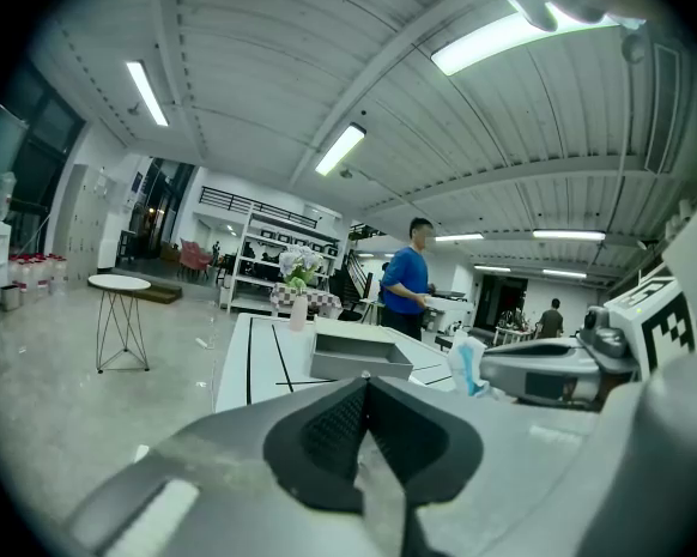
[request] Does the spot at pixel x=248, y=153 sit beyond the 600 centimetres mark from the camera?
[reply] no
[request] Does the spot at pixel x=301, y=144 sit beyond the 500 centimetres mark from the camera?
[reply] no
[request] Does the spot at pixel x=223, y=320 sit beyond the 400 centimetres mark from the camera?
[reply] no
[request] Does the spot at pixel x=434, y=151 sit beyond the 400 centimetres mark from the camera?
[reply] no
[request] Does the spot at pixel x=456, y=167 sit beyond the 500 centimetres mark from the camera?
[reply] no
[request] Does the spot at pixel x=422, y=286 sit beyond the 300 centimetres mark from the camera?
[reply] no
